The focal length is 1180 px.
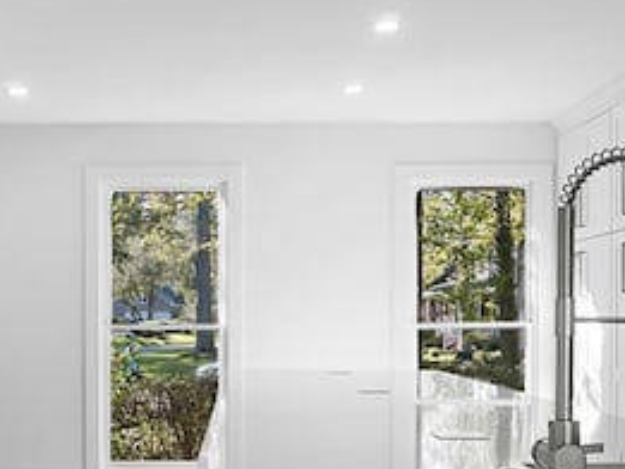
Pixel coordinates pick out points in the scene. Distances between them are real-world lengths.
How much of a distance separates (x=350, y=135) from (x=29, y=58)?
2.53m

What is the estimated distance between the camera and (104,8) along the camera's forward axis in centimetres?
471

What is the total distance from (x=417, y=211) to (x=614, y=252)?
1477 millimetres

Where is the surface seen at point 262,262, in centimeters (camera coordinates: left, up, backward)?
(32, -18, -744)

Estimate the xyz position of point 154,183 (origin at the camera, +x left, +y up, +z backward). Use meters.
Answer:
(1.01, 0.33, -7.49)

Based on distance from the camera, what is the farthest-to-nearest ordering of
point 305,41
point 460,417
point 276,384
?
1. point 305,41
2. point 276,384
3. point 460,417

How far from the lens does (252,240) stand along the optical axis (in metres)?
7.44

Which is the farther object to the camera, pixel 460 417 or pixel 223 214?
pixel 223 214

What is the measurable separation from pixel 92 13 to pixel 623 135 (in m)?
2.99

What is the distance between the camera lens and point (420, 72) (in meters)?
6.04

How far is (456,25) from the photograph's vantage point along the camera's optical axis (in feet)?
16.7

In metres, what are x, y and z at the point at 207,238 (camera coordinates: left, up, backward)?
(0.68, -0.02, -7.55)

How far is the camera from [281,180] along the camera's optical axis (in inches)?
295

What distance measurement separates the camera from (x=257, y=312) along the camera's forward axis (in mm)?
7411

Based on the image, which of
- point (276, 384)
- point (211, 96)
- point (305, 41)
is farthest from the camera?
point (211, 96)

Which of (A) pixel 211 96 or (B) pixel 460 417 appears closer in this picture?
(B) pixel 460 417

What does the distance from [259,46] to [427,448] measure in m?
3.45

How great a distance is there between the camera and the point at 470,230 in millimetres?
7604

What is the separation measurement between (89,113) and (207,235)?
1102mm

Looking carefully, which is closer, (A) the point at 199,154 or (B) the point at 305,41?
(B) the point at 305,41

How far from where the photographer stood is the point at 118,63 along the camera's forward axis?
5.70 meters

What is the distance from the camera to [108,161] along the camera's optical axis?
7.43 metres

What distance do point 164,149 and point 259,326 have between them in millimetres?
1272
